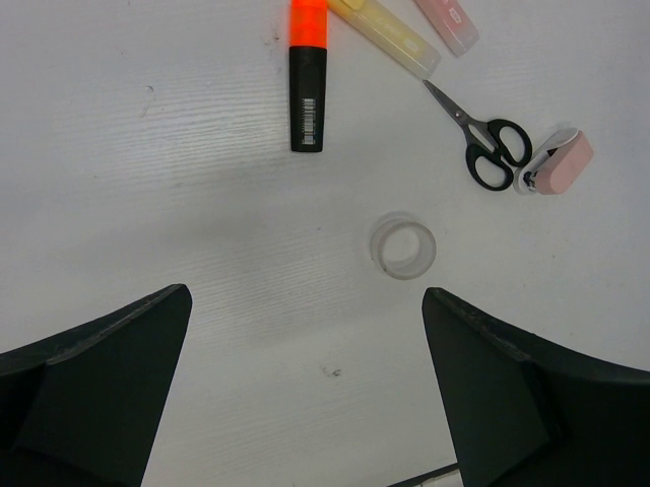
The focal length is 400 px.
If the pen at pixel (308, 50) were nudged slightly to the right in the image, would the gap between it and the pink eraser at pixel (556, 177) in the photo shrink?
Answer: yes
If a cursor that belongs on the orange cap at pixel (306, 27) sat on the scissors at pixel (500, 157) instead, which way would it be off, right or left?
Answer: right
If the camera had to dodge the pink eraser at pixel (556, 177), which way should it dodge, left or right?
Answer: left
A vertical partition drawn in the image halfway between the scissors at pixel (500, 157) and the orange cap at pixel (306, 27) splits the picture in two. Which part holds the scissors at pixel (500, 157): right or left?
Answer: right
